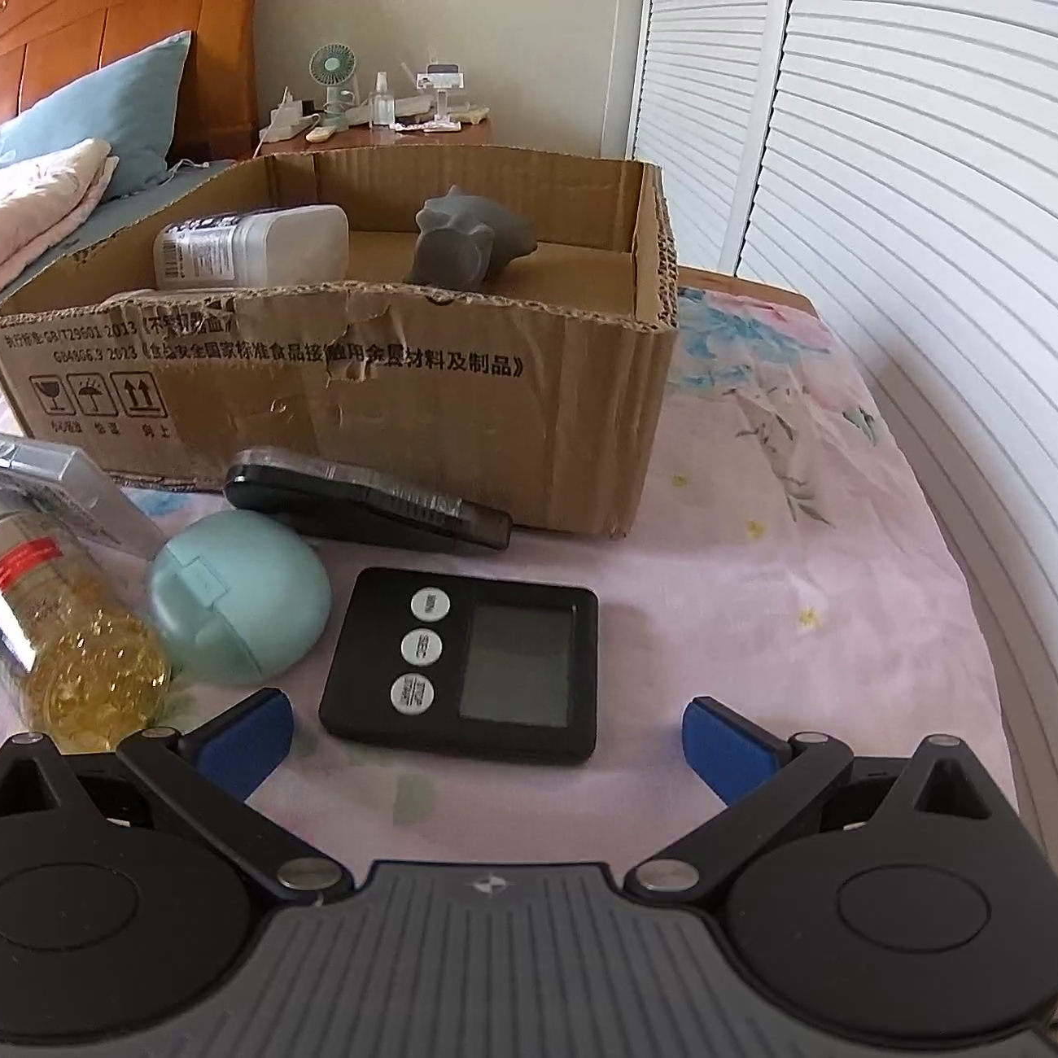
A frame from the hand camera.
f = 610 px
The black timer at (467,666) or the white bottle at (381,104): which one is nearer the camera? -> The black timer.
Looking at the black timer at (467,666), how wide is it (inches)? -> 2.7 in.
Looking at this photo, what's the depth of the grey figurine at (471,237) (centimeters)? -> 23.8 cm.
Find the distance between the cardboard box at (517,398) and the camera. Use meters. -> 0.151 m.
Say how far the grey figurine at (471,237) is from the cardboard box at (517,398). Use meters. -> 0.133 m.
